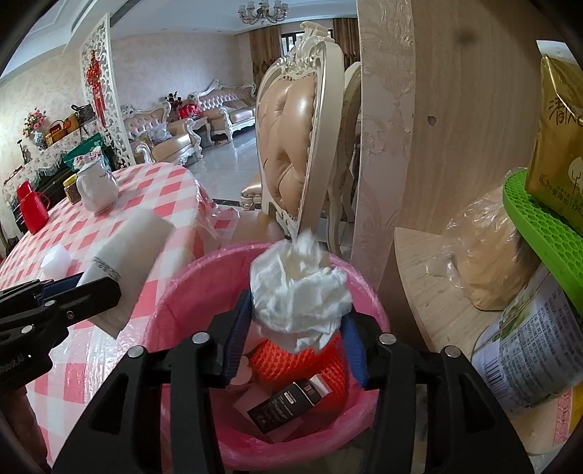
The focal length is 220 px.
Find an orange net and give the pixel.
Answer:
[291, 360]

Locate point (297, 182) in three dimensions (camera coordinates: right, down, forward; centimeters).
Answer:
(0.8, -12.1, 45.9)

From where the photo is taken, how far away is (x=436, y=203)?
0.715ft

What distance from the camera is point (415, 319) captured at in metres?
0.172

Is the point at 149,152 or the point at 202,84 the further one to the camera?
the point at 202,84

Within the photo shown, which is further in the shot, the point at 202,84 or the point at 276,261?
the point at 202,84

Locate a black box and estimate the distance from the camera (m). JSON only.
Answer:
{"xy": [287, 401], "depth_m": 0.210}

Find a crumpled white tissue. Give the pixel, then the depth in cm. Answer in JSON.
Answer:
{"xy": [299, 291], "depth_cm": 9.8}

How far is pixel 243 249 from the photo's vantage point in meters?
0.269

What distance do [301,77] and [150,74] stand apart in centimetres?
391.5

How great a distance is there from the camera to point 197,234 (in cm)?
35.7

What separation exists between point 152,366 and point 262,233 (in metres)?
0.709

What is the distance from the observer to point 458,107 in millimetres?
142

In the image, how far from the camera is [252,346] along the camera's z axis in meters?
0.281

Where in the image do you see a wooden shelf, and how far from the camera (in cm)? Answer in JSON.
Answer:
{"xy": [437, 281], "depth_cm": 18.7}

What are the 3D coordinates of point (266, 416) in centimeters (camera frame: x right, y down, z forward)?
(-3.4, 21.5, 21.0)

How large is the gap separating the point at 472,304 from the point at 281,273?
7.52 inches

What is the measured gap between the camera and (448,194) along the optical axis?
20.3 cm

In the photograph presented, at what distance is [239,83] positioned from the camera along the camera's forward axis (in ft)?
14.732

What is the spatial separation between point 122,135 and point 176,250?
2559mm

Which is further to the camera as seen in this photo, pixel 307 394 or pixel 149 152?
pixel 149 152
